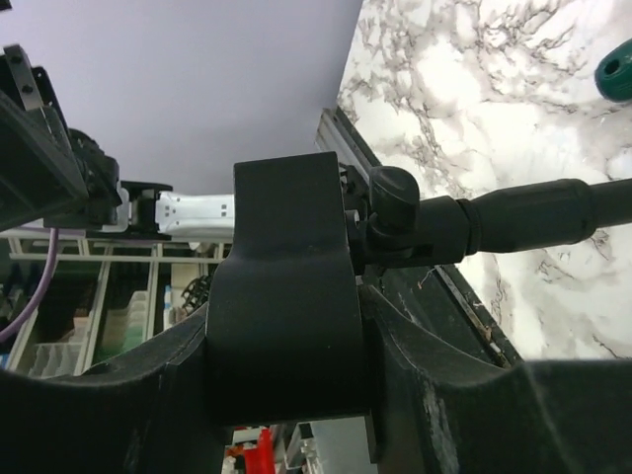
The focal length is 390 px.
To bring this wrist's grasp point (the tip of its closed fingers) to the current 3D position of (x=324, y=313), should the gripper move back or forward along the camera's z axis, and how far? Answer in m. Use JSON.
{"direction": "back", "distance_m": 0.052}

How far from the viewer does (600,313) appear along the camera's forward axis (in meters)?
0.25

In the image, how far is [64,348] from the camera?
6.889 ft

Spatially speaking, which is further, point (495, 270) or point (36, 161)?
point (495, 270)

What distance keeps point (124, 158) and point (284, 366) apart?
75.7 cm

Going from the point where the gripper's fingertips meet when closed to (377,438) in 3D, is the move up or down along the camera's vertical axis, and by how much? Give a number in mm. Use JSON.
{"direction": "down", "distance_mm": 33}

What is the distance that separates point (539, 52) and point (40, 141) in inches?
13.48

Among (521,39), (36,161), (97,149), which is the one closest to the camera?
(36,161)

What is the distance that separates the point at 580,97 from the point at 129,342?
8.365 feet

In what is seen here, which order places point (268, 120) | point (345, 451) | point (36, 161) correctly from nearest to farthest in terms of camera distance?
point (36, 161) < point (345, 451) < point (268, 120)

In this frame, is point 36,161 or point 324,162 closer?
point 324,162

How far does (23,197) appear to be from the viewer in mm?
193

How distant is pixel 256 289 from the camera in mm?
102

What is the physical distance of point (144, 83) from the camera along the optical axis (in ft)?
2.15

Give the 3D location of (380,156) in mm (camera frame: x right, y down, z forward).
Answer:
(87, -116, 545)

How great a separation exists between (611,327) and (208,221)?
0.47 m

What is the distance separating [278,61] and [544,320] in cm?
59.3

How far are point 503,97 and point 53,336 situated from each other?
102.92 inches

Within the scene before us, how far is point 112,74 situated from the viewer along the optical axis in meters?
0.63

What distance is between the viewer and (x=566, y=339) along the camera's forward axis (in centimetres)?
27.4

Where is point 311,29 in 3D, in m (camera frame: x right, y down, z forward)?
(-0.012, -0.358, 0.657)

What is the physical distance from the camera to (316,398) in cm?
9.3

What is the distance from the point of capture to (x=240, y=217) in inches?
5.17

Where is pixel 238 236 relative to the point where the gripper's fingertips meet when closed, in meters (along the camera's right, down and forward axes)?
(-0.020, -0.020, -0.023)

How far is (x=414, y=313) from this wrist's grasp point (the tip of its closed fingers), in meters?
0.33

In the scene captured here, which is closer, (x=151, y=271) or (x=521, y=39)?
(x=521, y=39)

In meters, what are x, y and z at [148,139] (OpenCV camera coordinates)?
(-0.317, -0.185, 0.718)
